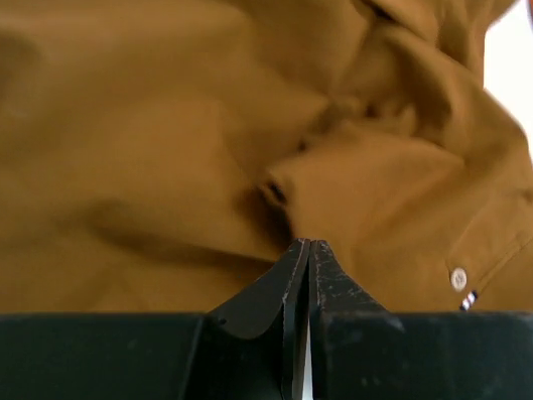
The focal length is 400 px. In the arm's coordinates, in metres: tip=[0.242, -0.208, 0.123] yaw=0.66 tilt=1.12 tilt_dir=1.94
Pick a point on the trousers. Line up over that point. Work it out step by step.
Trousers: at (301, 107)
Going straight down, the gripper lands at: (242, 252)
Gap right in the image ≈ 0.032 m
Gap up in the image ≈ 0.087 m
Image right, in the arm's axes = (cos(yaw), sin(yaw)) = (cos(0.66), sin(0.66)) = (0.790, 0.613)
Image up, in the arm's axes = (-sin(yaw), cos(yaw)) = (-0.613, 0.790)
Move = gap right * image right + gap up * image up = 0.032 * (0.790, 0.613) + 0.087 * (-0.613, 0.790) = (-0.028, 0.088) m
Target = tip + move = (0.242, -0.208) + (-0.028, 0.088) = (0.214, -0.120) m
Distance to move = sqrt((-0.028)^2 + 0.088^2) = 0.092 m
Lined up before moving (within 0.02 m)? 0.092 >= 0.02, so no
